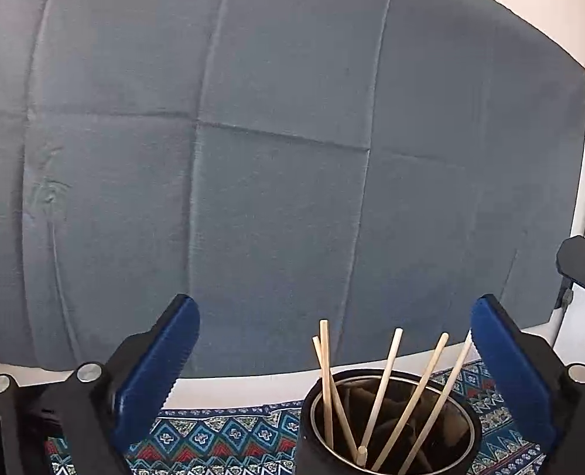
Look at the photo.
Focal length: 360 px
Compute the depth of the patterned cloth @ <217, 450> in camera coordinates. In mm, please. 316 mm, roughly.
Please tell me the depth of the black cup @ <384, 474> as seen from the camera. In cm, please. The black cup @ <384, 474> sits about 14.0 cm away.
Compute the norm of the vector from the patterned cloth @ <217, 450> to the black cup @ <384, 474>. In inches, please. Just about 9.3 in.
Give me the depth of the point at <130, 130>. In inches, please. About 13.0 in from the camera.
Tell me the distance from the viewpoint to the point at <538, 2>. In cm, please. About 46.4 cm.
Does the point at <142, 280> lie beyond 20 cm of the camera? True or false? true
